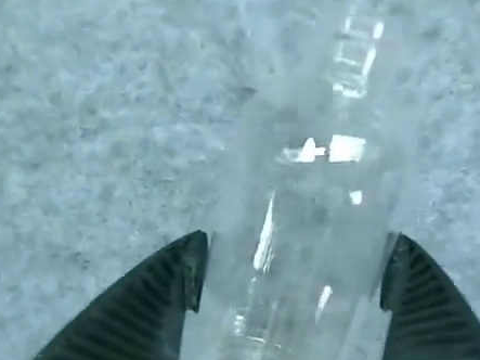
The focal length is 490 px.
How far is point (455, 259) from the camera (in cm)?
15.1
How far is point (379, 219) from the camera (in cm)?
14.1
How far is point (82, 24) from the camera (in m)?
0.13
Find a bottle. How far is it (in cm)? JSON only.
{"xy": [312, 182], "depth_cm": 13.3}
